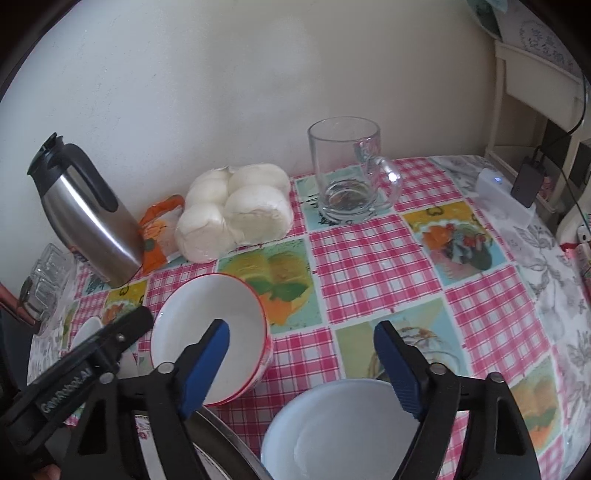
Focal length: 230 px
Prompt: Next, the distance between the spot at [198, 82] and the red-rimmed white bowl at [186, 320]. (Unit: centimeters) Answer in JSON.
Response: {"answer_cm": 33.6}

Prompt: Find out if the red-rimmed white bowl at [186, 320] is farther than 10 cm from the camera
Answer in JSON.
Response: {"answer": true}

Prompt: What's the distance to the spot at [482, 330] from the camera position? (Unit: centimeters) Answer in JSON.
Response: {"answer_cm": 16.5}

